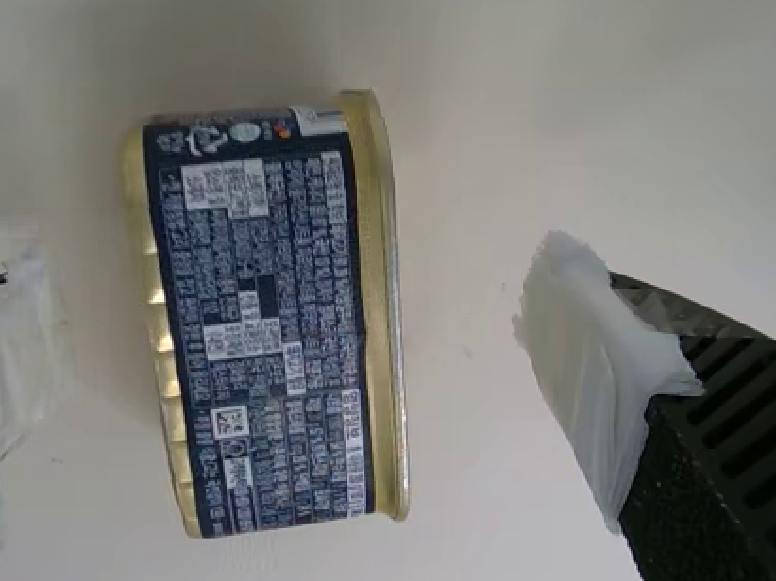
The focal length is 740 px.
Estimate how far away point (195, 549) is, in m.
0.215
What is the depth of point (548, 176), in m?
0.204
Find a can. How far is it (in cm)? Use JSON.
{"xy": [261, 208], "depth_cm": 13.1}
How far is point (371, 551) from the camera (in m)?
0.233
